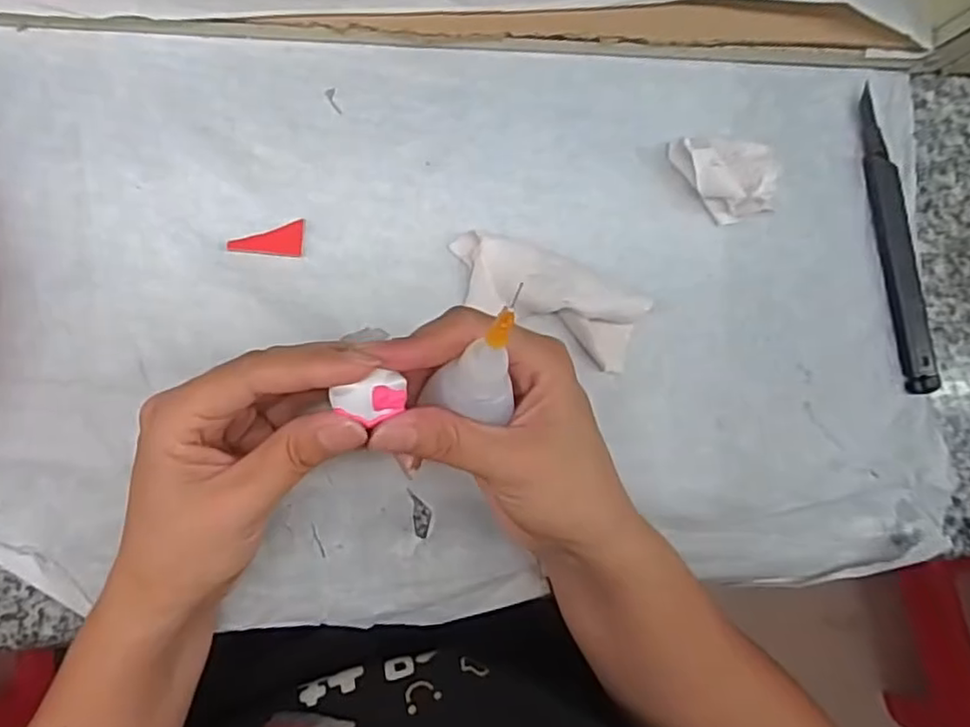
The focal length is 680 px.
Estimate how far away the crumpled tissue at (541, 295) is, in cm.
30.9
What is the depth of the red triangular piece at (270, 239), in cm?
30.4
